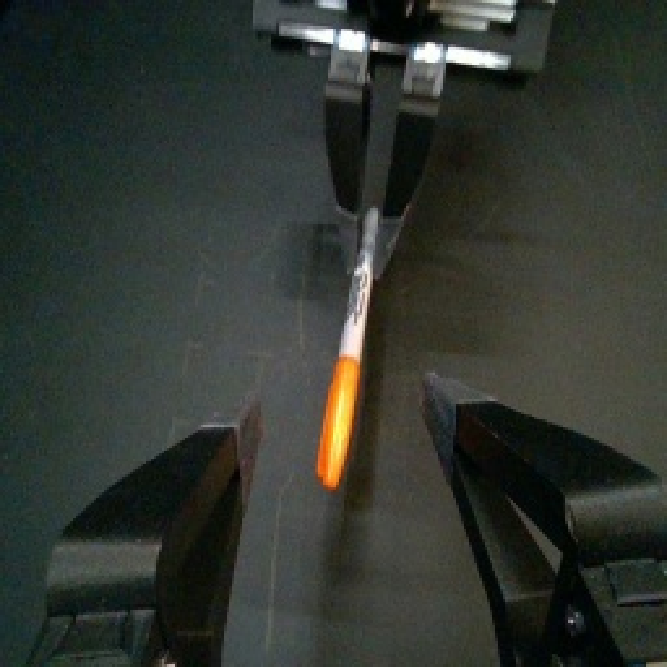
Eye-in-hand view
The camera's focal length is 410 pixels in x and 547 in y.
Query: What distance separates point column 540, row 149 from the camera?
A: 34.5 centimeters
B: 7.2 centimeters
C: 15.7 centimeters
D: 75.5 centimeters
Result: A
Query: Where along the depth axis is point column 178, row 160, counting from the camera?
A: 33.7 centimeters
B: 59.1 centimeters
C: 182.2 centimeters
D: 103.8 centimeters
Result: A
Query: Tell me how far into the scene point column 579, row 186 sits, measured from the camera.
A: 33.1 centimeters
B: 12.0 centimeters
C: 19.9 centimeters
D: 7.2 centimeters
Result: A
